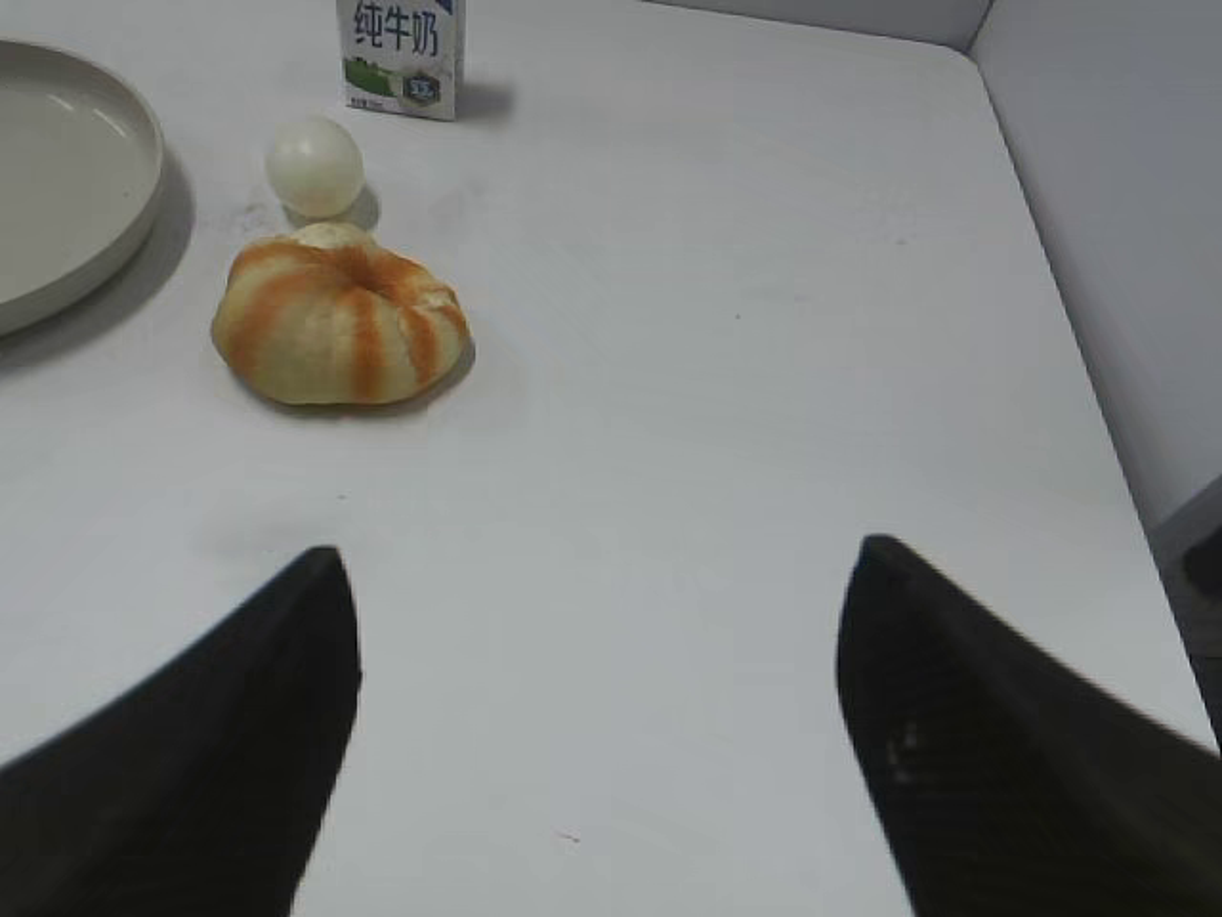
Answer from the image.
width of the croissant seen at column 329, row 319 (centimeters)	10.2
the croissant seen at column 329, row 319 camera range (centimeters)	38.9
